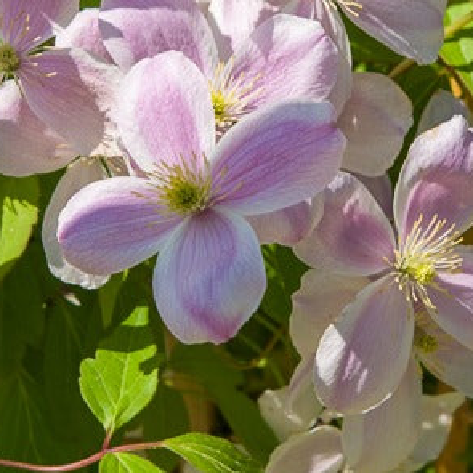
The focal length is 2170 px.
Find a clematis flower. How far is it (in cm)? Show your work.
Pixel: (409, 268)
Edge pixels: (348, 412), (470, 127)
Span in pixels = sqrt((470 - 348)^2 + (412 - 127)^2) = 310 px
Physical span: about 6.5 cm
Depth = focal length * physical span / span in pixels = 2170 * 6.5 / 310 = 45.5 cm
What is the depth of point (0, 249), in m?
0.457
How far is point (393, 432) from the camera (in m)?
0.475
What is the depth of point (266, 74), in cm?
44.0
